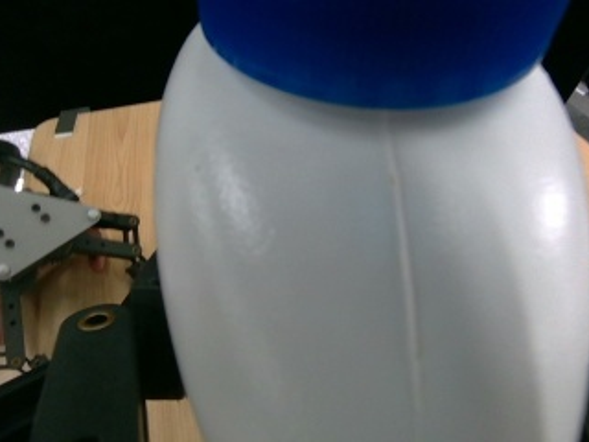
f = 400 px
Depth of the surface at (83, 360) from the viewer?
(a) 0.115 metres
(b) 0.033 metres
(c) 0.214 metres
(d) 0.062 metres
(d) 0.062 metres
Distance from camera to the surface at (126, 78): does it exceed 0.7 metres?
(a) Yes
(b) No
(a) Yes
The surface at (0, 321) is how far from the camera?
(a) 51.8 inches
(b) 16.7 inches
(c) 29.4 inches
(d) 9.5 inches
(d) 9.5 inches
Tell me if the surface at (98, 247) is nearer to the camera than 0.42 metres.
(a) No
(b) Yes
(b) Yes
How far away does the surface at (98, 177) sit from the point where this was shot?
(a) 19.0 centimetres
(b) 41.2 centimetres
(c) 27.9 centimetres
(b) 41.2 centimetres
